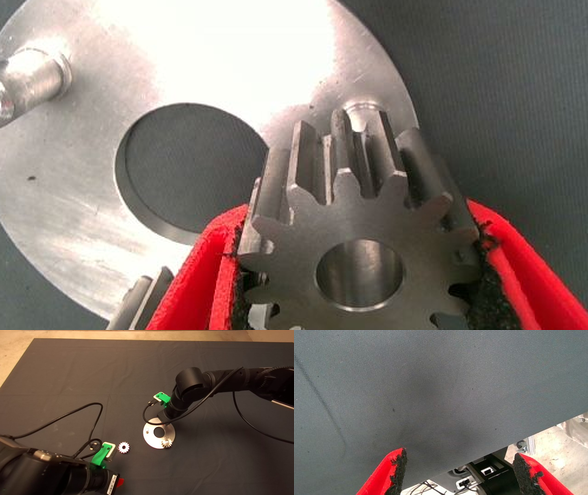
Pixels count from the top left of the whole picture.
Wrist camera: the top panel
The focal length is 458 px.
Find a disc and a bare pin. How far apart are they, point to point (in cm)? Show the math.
Disc: pixel (167, 44), depth ≈ 11.8 cm
Bare pin: pixel (7, 87), depth ≈ 10.1 cm
Offset in the image plane ≈ 3.3 cm
Depth offset = 11.8 − 10.1 = 1.7 cm
Distance = √(offset in the image plane² + depth offset²) = √(3.3² + 1.7²) = 3.7 cm
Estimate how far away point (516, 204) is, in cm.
13.8
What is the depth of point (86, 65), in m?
0.12
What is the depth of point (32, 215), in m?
0.14
